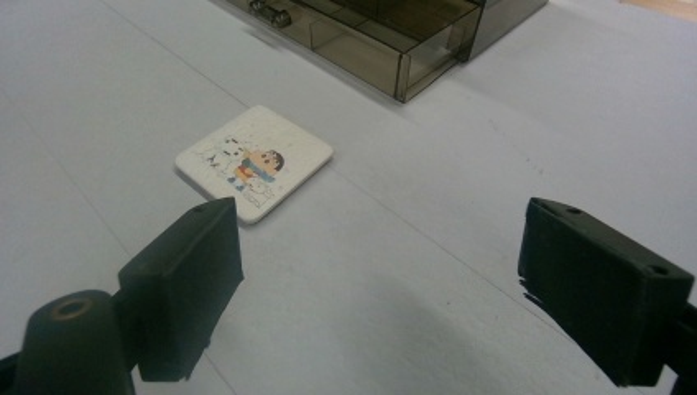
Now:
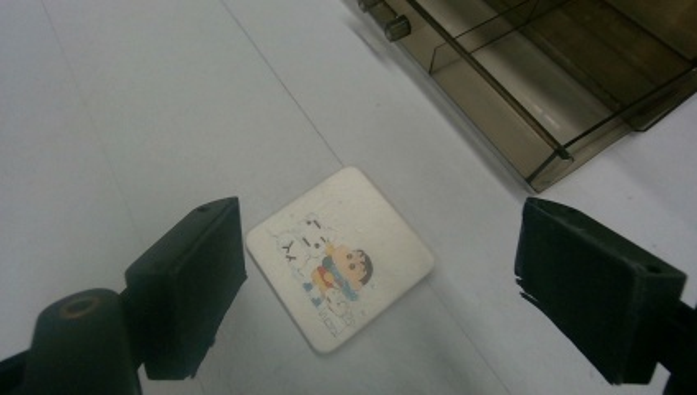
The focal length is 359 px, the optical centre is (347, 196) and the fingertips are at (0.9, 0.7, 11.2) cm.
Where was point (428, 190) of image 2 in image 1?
[322, 113]
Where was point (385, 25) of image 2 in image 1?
[271, 17]
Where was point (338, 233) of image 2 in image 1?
[253, 143]
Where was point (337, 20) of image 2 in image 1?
[237, 30]
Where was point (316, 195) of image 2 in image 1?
[232, 124]
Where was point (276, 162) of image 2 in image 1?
[197, 114]
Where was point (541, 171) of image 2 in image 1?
[398, 81]
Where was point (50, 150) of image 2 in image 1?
out of view
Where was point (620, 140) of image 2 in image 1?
[453, 69]
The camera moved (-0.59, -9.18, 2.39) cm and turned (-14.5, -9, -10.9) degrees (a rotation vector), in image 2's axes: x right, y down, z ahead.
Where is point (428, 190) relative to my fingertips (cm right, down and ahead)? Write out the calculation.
Match in image 1: (322, 113)
Lens distortion: small
Without the rotation = (322, 113) rotated by (14.5, 9, 10.9) degrees = (406, 11)
Parallax in y = 11 - 190 = -179 px
Pixels from centre = 11 - 196 = -185 px
Depth = (focal length · move down - pixels from centre · move ahead) / parallax = (359 · (-9.18) - (-185) · 2.39) / (-179) = (-3295.62 - (-442.15)) / (-179) = -2853.47 / (-179) = 15.9 cm
Right of the camera = (x - centre x) · depth / focal length = (428 - 347) · 15.9 / 359 = 3.6 cm
Down from the camera = (y - centre y) · depth / focal length = (190 - 196) · 15.9 / 359 = -0.3 cm
Offset = (right, down, depth) - fingertips = (3.6, -0.3, 15.9) - (0.9, 0.7, 11.2) = (2.7, -1.0, 4.7) cm
Would the fingertips close on that exact spot? no
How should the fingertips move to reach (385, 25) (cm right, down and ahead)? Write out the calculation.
Match in image 1: (271, 17)
Lens distortion: small
Without the rotation = (271, 17) rotated by (14.5, 9, 10.9) degrees = (370, -120)
Parallax in y = -120 - 25 = -145 px
Pixels from centre = -120 - 196 = -316 px
Depth = (focal length · move down - pixels from centre · move ahead) / parallax = (359 · (-9.18) - (-316) · 2.39) / (-145) = (-3295.62 - (-755.24)) / (-145) = -2540.38 / (-145) = 17.5 cm
Right of the camera = (x - centre x) · depth / focal length = (385 - 347) · 17.5 / 359 = 1.9 cm
Down from the camera = (y - centre y) · depth / focal length = (25 - 196) · 17.5 / 359 = -8.3 cm
Offset = (right, down, depth) - fingertips = (1.9, -8.3, 17.5) - (0.9, 0.7, 11.2) = (1.0, -9.0, 6.3) cm
Would the fingertips close on that exact spot? no
